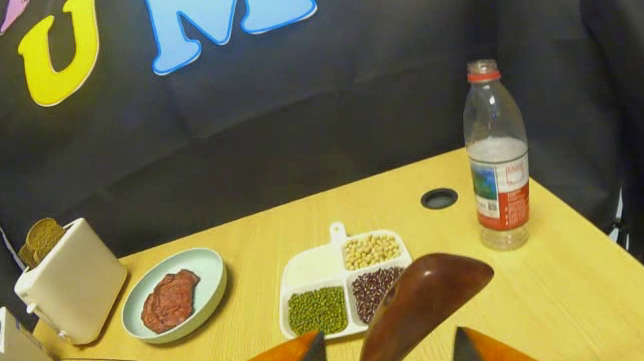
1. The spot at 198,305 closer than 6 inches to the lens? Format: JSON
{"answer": false}
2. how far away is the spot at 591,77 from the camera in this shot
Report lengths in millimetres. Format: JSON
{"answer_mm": 397}
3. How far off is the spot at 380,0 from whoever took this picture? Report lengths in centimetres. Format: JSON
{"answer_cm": 48.1}
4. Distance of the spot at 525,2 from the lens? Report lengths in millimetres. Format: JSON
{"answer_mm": 416}
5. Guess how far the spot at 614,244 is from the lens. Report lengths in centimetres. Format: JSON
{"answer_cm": 21.8}
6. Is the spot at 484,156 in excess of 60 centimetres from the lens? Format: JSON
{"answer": false}
